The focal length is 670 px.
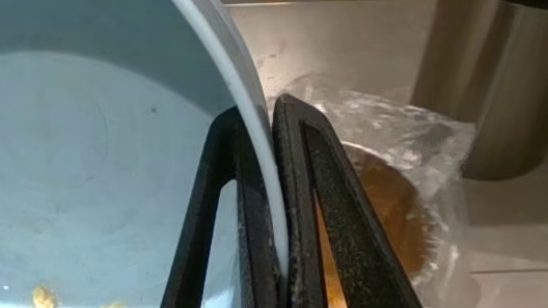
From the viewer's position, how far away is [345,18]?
4.235 feet

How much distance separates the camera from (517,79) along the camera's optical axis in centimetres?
88.8

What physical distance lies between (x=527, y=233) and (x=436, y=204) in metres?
0.431

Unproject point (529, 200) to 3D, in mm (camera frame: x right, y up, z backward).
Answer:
(368, -68, -1004)

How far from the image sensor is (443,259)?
22.54 inches

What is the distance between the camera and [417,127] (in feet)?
2.111

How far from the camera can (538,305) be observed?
0.889m

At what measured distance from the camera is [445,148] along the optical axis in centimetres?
61.1

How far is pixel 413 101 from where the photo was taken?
1075 mm

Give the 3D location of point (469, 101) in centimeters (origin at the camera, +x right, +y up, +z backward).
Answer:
(26.4, 7.2, -93.7)

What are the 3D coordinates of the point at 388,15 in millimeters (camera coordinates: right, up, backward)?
(217, 266, -1306)

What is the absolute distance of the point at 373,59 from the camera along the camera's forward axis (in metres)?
1.214

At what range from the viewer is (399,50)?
4.051 ft
